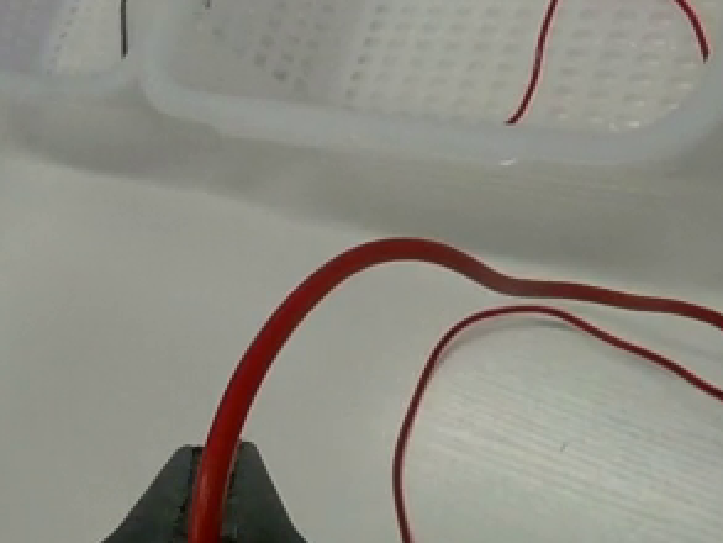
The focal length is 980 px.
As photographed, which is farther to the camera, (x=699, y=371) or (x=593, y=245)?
(x=593, y=245)

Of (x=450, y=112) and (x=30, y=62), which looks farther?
(x=30, y=62)

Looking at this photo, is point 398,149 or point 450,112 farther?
point 450,112

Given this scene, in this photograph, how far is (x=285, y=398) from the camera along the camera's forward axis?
0.478m

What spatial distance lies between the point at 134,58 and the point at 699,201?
0.256m

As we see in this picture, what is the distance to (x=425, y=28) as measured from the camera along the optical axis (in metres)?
0.498

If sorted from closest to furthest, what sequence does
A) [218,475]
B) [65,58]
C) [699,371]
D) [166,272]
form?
[218,475] → [699,371] → [166,272] → [65,58]

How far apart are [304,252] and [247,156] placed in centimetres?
7.6

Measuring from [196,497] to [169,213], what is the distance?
1.506 ft

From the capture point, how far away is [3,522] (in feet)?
1.802

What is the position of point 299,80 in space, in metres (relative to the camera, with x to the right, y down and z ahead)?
(-0.032, -0.097, 0.504)

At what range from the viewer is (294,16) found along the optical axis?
49.9 centimetres

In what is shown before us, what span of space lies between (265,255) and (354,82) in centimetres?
9.9

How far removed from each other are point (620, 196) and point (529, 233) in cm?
4.1

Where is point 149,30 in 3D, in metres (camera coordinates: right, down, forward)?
(-0.099, -0.111, 0.451)

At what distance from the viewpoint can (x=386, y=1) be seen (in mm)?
516

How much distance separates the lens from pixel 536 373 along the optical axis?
41.9cm

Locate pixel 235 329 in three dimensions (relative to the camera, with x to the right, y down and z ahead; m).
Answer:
(-0.066, 0.031, 0.507)

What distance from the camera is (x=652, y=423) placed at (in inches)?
15.30

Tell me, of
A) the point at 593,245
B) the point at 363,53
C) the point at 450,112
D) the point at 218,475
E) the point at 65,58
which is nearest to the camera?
the point at 218,475

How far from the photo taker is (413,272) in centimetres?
46.5

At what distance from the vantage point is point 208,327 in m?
0.518

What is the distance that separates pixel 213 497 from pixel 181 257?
44.0cm
